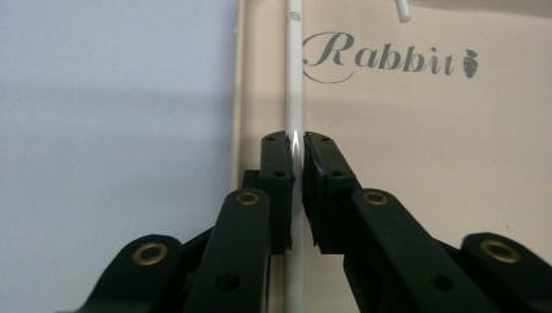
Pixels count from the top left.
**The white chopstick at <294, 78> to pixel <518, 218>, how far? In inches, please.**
4.6 in

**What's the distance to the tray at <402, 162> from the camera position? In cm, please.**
12.3 cm

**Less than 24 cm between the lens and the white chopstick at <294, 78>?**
yes

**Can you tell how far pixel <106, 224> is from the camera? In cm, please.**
9.7 cm

